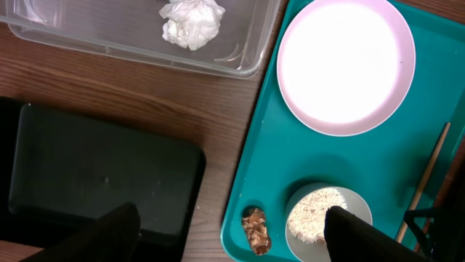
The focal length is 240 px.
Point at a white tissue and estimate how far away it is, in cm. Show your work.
Position in the image: (191, 28)
Edge pixels: (163, 25), (219, 25)
Size in pixels = 219 − 163 = 56 px
Actual size ≈ 7.0 cm
Depth = focal length × actual size / size in pixels = 240 × 7.0 / 56 = 30.0 cm
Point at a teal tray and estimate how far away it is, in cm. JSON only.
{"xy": [372, 162], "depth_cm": 35.6}
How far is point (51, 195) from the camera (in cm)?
33.9
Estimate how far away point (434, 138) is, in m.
0.355
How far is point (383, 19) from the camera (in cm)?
31.0
